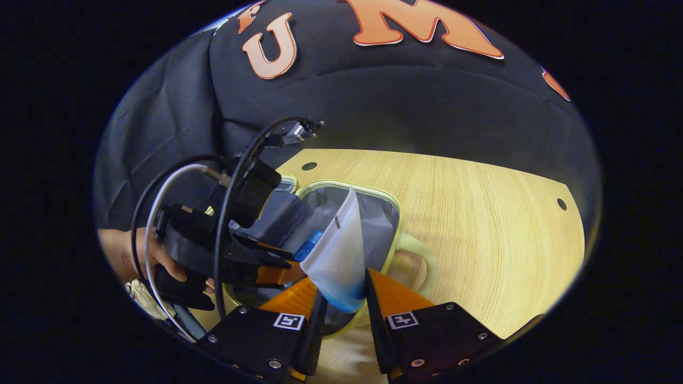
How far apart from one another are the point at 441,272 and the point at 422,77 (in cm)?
45.9

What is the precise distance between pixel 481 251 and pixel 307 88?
0.644 meters

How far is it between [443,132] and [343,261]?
0.460 metres

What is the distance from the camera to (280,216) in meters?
0.295

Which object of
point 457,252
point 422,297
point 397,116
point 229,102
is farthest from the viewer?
point 229,102

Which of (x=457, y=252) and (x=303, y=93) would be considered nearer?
(x=457, y=252)

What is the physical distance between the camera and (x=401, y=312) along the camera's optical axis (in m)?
0.071

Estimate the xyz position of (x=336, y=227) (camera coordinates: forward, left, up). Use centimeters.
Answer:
(9.0, 0.4, -1.8)

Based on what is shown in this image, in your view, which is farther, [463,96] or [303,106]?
[303,106]

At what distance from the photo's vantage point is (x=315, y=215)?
36.1cm

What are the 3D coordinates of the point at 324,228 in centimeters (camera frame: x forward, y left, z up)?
(33.6, 4.0, -7.0)

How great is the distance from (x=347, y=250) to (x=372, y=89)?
17.64 inches

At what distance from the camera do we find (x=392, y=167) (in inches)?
18.65

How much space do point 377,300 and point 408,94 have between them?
45.8 cm

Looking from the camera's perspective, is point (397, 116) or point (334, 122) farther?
point (334, 122)

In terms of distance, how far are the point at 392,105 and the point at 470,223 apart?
1.222ft

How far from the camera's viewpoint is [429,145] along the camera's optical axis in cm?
43.6

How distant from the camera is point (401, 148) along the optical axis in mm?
491

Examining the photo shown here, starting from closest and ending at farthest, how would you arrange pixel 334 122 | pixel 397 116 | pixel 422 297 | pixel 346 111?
pixel 422 297
pixel 397 116
pixel 346 111
pixel 334 122

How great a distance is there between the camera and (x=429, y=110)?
34.4cm

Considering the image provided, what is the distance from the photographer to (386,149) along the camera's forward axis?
20.57 inches

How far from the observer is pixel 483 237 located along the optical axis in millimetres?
239

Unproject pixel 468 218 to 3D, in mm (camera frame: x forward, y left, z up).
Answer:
(282, -256, -51)
